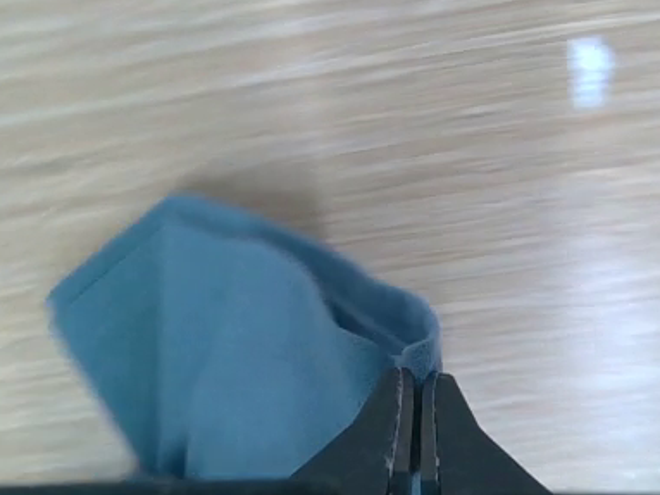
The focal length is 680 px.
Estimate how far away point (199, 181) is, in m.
0.28
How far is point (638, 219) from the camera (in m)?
0.29
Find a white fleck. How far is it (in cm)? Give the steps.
Position in the image: (591, 57)
Opposite edges: (592, 37), (592, 107)
Apparent size = 107 - 37 = 70 px
True size ≈ 2.8 cm
Distance from the camera = focal length × true size / apparent size = 680 × 2.8 / 70 = 27.2 cm
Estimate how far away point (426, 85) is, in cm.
27.9
